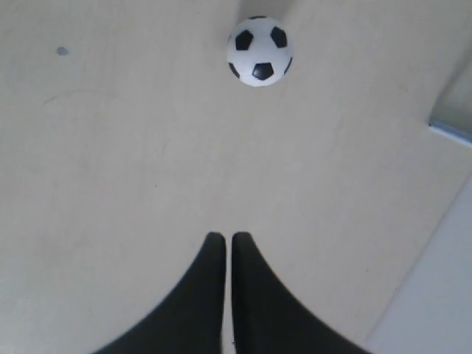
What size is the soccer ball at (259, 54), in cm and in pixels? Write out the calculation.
Actual span: about 3.4 cm
Opposite edges: (243, 21), (274, 82)
Apparent span = sqrt((274 - 243)^2 + (82 - 21)^2) = 68 px
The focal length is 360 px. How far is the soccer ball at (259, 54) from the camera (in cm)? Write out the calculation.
Distance = focal length * actual span / apparent span = 360 * 3.4 / 68 = 18.0 cm
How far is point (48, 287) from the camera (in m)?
0.230
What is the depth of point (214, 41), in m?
0.203
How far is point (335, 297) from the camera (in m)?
0.346
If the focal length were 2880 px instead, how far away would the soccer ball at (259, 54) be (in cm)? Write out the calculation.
Distance = focal length * actual span / apparent span = 2880 * 3.4 / 68 = 144.0 cm
